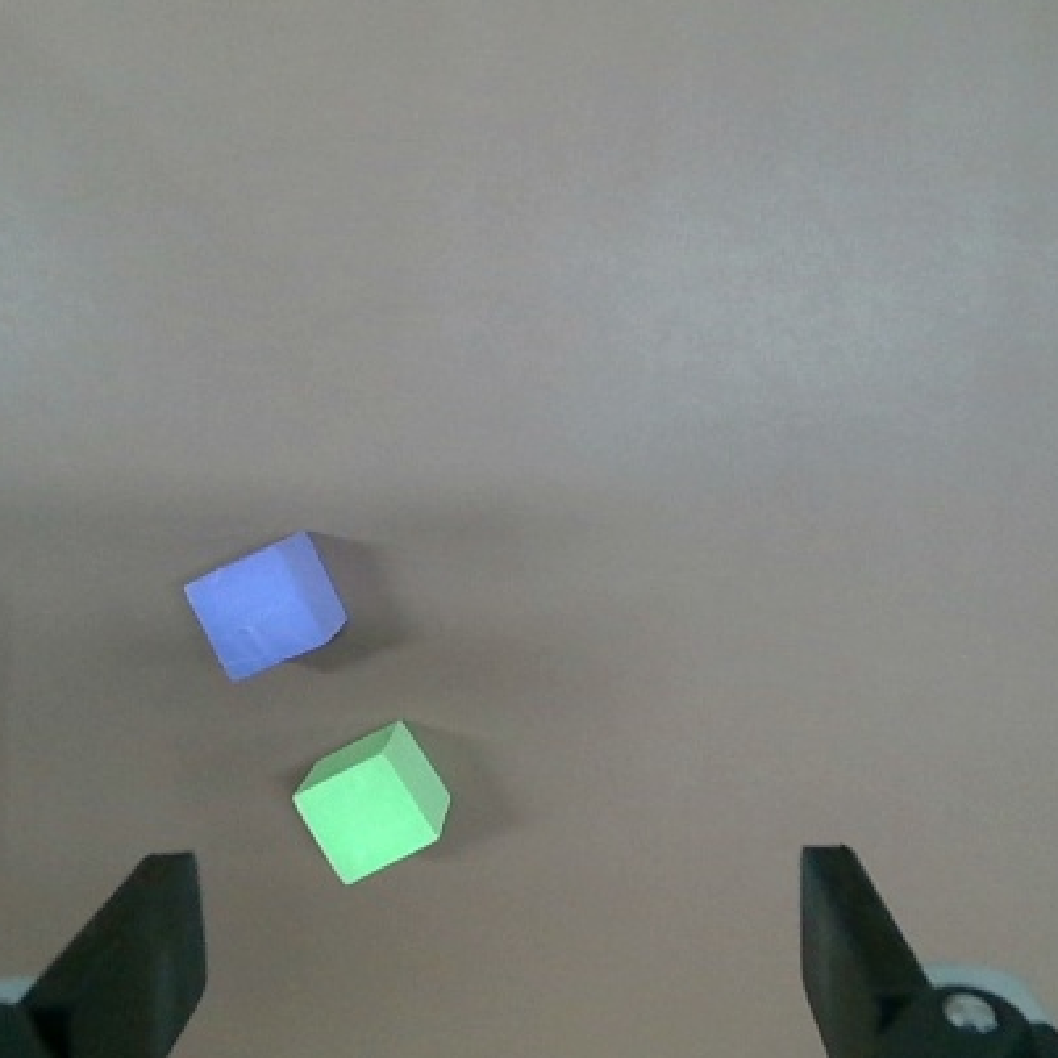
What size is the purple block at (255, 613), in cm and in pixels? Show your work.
Actual span ≈ 7.2 cm
Edge pixels: (208, 636), (330, 579)
Span in the image = √((330 - 208)² + (636 - 579)²) = 135 px
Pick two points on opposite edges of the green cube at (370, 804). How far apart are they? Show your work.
Actual span ≈ 7.4 cm
Edge pixels: (317, 837), (432, 768)
Span in the image = √((432 - 317)² + (837 - 768)²) = 134 px
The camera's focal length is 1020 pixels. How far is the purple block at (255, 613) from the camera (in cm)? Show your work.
Distance = focal length × actual span / span in the image = 1020 × 7.2 / 135 = 54.4 cm
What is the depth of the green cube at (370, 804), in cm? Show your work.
Distance = focal length × actual span / span in the image = 1020 × 7.4 / 134 = 56.3 cm
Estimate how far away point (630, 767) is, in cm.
61.7
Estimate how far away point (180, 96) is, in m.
0.582
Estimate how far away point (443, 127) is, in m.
0.579
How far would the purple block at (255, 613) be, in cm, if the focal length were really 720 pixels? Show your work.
Distance = focal length × actual span / span in the image = 720 × 7.2 / 135 = 38.4 cm
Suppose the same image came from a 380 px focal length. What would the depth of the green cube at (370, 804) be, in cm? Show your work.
Distance = focal length × actual span / span in the image = 380 × 7.4 / 134 = 21.0 cm
